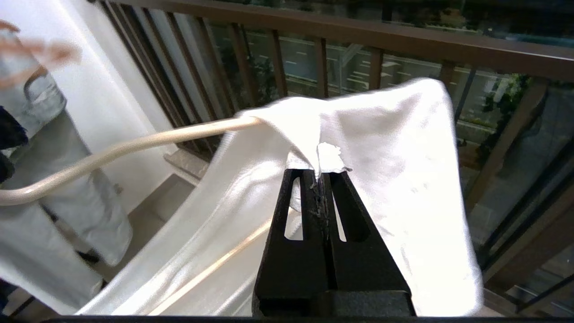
Operator: Quick one: depth of point <384, 81>? Answer in a sentence.
Robot: It's about 61.3 cm away.
Operator: What is the distance between the camera and point <367, 82>? Tell me briefly.
Robot: About 63.3 cm from the camera.
Operator: Work out how far point <384, 81> is from point <367, 82>. Tell me briefly.
Robot: ~3.6 cm
